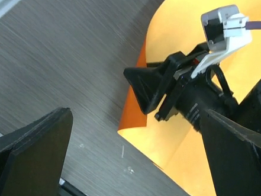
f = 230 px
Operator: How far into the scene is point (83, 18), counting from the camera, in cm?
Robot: About 43.0 cm.
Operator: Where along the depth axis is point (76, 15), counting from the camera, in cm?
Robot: About 42.7 cm.
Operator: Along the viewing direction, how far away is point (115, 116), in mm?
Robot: About 446 mm.
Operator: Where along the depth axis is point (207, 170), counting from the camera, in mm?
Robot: About 499 mm.
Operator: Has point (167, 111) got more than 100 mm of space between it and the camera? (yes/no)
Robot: Yes.
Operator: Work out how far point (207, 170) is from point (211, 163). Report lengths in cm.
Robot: About 40.7 cm.
